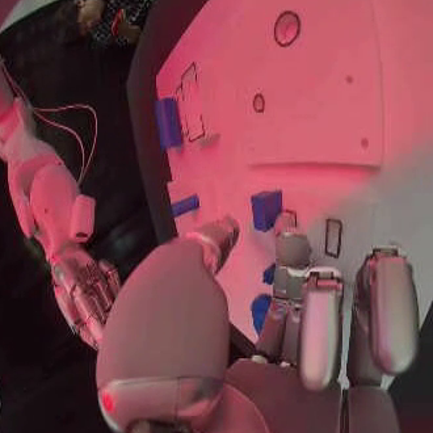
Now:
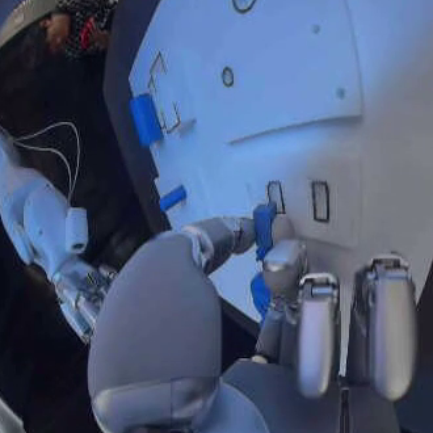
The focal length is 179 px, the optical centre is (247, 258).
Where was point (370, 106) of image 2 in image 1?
[388, 158]
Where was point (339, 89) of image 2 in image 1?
[363, 139]
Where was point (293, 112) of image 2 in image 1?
[318, 150]
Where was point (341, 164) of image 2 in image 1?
[356, 207]
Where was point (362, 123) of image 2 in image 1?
[380, 173]
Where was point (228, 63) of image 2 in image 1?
[261, 90]
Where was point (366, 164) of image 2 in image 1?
[378, 210]
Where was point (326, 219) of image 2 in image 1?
[335, 254]
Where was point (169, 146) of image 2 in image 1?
[189, 154]
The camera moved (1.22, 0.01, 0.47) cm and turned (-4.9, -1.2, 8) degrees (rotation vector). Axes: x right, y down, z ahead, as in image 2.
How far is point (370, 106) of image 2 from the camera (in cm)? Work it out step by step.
Same point in image 1: (388, 158)
Lens distortion: too large to triangulate
Estimated depth: about 7.5 cm
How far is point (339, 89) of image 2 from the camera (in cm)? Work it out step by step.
Same point in image 1: (363, 139)
Lens distortion: too large to triangulate
Estimated depth: about 7.6 cm
